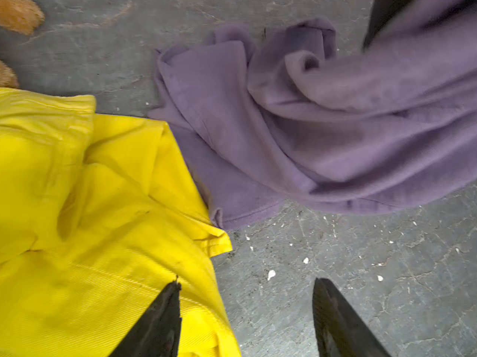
Q1. Left of the end effector or right of it, where's the bright yellow twill trousers at pixel 25,213?
A1. left

Q2. what's the forward distance to the bright yellow twill trousers at pixel 25,213 from the fingertips along the tool axis
A2. about 0.092 m

